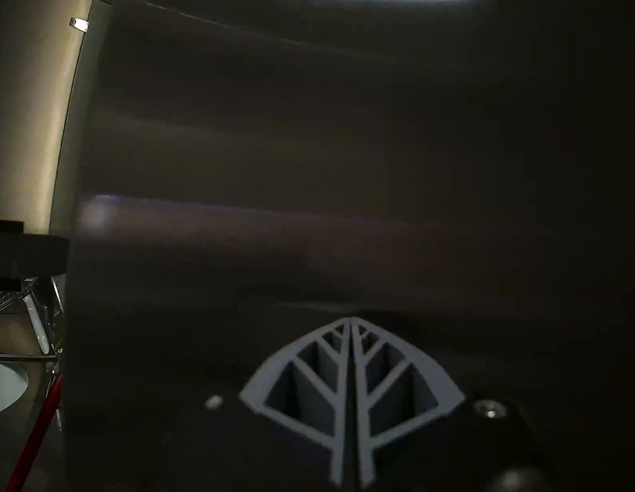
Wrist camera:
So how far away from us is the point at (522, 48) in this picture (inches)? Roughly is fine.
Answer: 5
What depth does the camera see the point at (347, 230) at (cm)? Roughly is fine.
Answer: 13
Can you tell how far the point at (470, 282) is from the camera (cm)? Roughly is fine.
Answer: 13
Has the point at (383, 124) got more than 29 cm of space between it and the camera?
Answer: No.
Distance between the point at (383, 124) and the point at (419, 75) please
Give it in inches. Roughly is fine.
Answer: 1
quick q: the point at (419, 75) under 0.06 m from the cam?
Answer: No.
